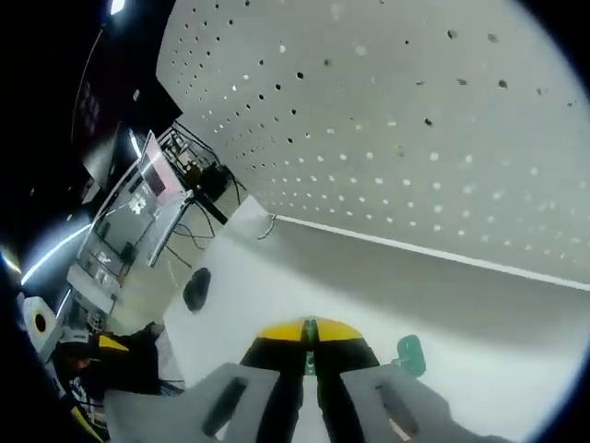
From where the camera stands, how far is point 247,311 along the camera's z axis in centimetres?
27.5

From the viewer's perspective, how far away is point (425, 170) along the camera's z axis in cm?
12.5

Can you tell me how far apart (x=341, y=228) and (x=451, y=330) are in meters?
0.201

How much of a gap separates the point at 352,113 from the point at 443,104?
0.217 feet

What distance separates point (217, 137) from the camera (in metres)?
0.253

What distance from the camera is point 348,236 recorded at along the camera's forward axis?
0.899ft

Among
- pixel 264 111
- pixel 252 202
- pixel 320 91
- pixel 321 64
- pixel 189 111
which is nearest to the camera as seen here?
pixel 321 64

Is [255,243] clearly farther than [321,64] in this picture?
Yes

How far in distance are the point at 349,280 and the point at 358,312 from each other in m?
0.044

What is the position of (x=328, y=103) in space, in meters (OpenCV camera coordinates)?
(0.016, -0.092, 0.124)

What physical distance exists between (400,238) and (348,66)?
0.627ft

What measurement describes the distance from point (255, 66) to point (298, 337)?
19.4 centimetres

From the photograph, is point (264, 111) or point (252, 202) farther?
point (252, 202)

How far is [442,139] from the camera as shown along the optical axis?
0.095 m

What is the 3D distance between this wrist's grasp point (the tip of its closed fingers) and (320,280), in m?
0.125

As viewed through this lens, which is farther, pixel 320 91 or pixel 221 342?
pixel 221 342

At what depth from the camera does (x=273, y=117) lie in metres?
0.166

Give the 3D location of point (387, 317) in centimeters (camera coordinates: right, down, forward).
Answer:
(8.4, 9.6, 17.8)

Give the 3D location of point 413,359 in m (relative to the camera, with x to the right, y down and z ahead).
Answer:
(0.098, 0.123, 0.130)

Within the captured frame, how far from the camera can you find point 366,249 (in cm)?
24.5

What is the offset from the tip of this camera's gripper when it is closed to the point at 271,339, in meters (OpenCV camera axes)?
(-0.027, -0.005, -0.052)

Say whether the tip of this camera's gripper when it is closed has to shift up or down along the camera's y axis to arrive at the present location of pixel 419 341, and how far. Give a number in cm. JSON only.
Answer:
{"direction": "down", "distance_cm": 5.1}

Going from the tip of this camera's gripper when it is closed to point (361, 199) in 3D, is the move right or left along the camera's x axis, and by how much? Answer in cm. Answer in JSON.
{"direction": "right", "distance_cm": 4.6}

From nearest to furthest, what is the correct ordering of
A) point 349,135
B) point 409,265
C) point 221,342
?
1. point 349,135
2. point 409,265
3. point 221,342

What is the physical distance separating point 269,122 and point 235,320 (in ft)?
0.936

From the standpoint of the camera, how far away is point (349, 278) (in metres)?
0.232

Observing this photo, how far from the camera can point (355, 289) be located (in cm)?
21.9
